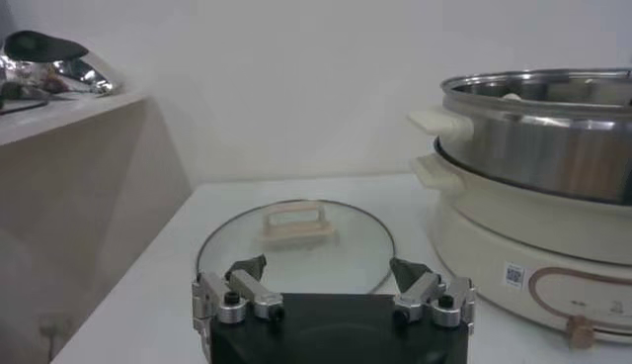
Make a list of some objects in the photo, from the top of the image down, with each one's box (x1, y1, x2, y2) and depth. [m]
1. shiny metal kitchen utensil: [0, 31, 121, 100], 0.546 m
2. shiny metal kitchen utensil: [411, 69, 632, 205], 0.243 m
3. white electric cooker: [411, 153, 632, 347], 0.285 m
4. glass pot lid: [197, 200, 395, 294], 0.471 m

